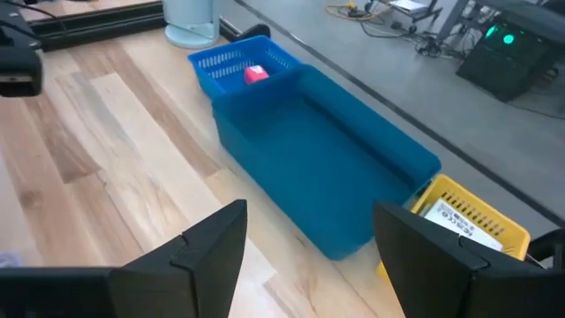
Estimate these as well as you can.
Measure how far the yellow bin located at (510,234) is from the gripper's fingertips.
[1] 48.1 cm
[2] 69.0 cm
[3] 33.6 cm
3
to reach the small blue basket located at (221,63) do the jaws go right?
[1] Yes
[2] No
2
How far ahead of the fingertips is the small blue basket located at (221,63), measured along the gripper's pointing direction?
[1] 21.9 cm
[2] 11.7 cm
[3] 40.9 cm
3
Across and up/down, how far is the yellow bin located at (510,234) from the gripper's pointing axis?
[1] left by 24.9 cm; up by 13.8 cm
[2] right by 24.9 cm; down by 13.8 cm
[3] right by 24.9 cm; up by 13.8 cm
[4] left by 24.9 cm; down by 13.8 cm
2
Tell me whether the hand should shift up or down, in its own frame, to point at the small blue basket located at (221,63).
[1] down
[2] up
2
